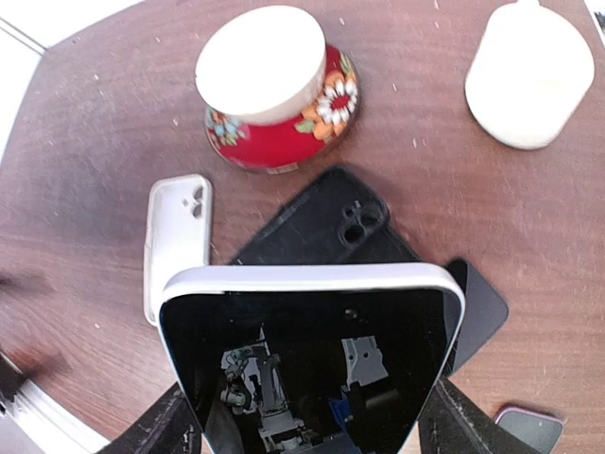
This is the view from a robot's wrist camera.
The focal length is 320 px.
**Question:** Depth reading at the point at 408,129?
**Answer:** 271 mm

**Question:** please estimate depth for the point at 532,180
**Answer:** 233 mm

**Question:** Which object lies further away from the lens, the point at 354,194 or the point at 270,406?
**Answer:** The point at 354,194

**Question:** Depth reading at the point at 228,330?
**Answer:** 75 mm

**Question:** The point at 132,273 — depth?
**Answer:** 320 mm

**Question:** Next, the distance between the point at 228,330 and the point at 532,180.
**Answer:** 277 mm

